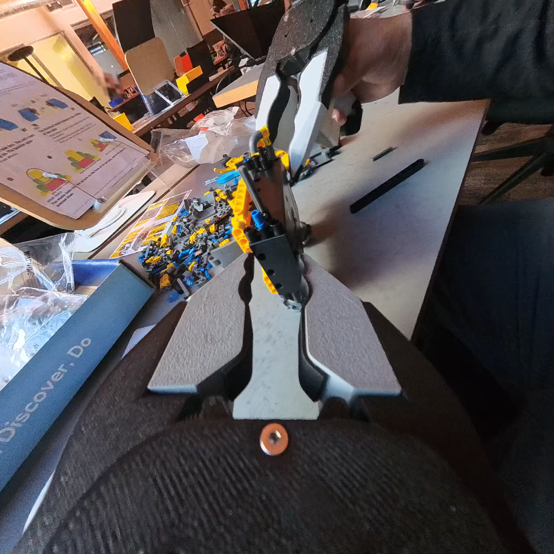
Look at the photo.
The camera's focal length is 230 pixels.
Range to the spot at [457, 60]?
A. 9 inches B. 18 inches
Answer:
A. 9 inches
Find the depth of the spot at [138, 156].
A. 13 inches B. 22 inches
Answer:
B. 22 inches
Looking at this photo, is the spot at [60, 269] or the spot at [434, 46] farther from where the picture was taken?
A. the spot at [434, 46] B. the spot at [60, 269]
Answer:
B. the spot at [60, 269]
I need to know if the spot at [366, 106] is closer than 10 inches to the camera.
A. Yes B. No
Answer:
B. No
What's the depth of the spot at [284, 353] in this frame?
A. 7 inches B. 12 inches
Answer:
A. 7 inches
